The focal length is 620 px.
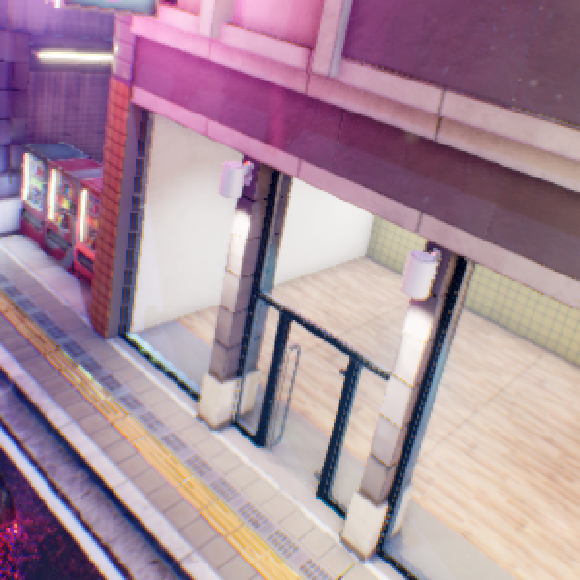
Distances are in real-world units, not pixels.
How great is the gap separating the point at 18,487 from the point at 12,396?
1.81m

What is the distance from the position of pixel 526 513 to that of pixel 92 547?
590cm

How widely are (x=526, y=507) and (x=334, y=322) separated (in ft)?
16.9

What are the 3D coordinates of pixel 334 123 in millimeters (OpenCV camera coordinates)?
(525, -1933, 6862)

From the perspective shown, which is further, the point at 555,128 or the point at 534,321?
the point at 534,321

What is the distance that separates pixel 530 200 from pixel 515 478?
5892 mm

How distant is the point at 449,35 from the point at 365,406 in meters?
6.95

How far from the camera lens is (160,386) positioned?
412 inches

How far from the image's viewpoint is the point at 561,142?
197 inches

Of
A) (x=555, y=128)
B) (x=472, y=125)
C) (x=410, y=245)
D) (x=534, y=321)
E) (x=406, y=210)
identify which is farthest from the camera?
(x=410, y=245)

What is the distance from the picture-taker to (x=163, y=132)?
33.1ft

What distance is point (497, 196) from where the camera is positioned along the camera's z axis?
18.9 ft

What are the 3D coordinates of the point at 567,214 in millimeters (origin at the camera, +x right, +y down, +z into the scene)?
(2496, -695, 5344)

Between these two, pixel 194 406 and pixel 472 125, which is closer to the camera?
pixel 472 125

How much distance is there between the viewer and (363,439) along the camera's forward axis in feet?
33.4

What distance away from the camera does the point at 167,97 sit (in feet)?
28.8

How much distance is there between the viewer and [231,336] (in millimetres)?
9121

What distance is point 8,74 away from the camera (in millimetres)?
12397

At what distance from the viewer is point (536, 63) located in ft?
16.3

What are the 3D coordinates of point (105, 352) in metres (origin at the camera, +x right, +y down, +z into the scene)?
(-3.06, 0.94, 11.03)

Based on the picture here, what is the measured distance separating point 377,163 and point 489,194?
1345 mm

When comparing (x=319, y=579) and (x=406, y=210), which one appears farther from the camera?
(x=319, y=579)

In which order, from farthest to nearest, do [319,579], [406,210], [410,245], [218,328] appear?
[410,245], [218,328], [319,579], [406,210]
